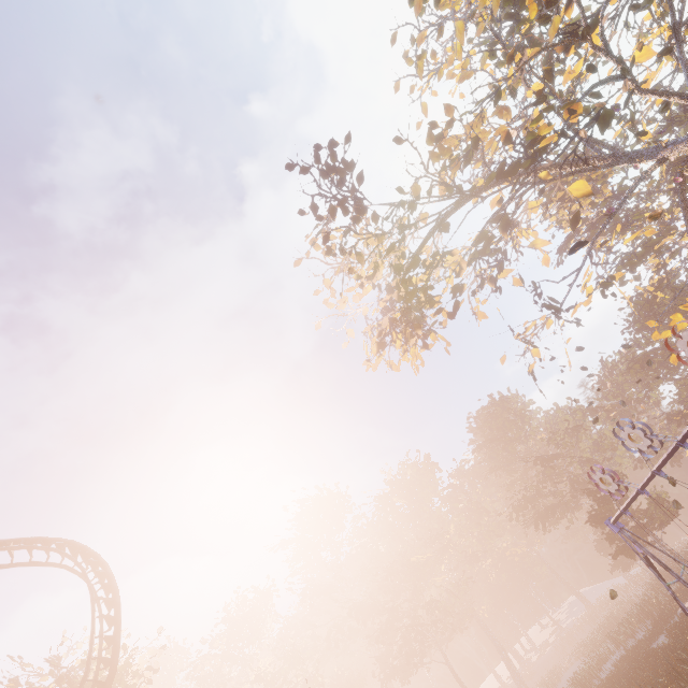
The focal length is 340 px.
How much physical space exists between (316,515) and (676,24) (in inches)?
2907

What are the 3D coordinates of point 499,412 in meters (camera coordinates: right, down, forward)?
(23.16, 10.18, 51.28)

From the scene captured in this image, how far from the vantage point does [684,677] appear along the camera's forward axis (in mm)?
14328

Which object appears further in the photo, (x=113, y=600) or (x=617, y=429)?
(x=617, y=429)

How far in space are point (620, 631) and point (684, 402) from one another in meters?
26.1

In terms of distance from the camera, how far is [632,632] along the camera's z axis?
31.2 meters

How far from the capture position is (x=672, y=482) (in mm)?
9867

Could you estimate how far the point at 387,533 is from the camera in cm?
5897

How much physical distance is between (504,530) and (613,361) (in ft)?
104

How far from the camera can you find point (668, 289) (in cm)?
3806

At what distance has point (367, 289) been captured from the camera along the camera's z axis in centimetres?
2477

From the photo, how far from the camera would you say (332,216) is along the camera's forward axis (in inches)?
665

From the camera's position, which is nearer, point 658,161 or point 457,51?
point 457,51

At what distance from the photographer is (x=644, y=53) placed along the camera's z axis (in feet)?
53.9

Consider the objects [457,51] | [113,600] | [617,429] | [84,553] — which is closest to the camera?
[457,51]

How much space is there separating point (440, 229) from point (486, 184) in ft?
21.8

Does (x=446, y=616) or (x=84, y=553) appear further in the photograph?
(x=446, y=616)

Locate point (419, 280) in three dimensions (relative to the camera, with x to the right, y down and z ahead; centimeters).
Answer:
(534, -450, 2422)

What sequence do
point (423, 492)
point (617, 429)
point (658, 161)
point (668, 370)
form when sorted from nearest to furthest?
1. point (658, 161)
2. point (668, 370)
3. point (617, 429)
4. point (423, 492)

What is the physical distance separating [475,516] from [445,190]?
59737mm

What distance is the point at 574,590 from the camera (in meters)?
65.3

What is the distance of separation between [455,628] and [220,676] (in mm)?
33763

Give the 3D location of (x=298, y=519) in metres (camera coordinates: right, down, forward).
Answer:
(-9.00, 34.62, 67.75)
